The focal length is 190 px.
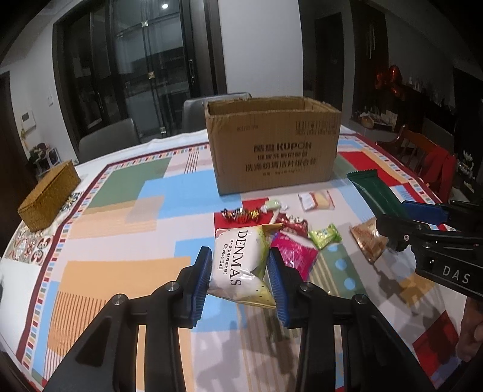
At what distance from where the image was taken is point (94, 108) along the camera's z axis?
132.1cm

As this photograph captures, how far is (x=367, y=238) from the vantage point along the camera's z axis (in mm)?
216

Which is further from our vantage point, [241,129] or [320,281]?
[241,129]

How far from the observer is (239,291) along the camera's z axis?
9.2 centimetres

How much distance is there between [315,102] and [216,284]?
392 millimetres

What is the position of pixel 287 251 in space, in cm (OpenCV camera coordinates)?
(5.6, 5.4, 20.6)

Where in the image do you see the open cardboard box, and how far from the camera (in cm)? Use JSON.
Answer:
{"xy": [271, 150], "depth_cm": 28.9}

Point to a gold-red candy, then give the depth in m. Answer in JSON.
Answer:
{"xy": [239, 215], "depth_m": 0.277}

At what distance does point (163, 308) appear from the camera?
0.058 meters

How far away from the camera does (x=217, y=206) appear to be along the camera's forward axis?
1.045ft

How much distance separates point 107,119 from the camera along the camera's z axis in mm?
1260

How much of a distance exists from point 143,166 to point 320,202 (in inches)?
18.69

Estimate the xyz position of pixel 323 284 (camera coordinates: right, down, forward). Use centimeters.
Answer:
(10.2, 9.6, 19.5)

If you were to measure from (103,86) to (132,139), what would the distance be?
42.64 inches

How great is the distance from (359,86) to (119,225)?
2774 mm

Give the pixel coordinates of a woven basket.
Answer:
(48,196)

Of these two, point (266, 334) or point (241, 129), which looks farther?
point (241, 129)

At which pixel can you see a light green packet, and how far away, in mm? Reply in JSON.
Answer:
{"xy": [324, 239], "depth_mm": 234}

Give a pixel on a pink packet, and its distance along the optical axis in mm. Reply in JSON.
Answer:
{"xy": [298, 256], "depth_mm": 199}

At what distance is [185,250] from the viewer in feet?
0.820

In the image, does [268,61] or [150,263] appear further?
[268,61]

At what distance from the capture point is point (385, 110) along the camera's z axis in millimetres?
1755
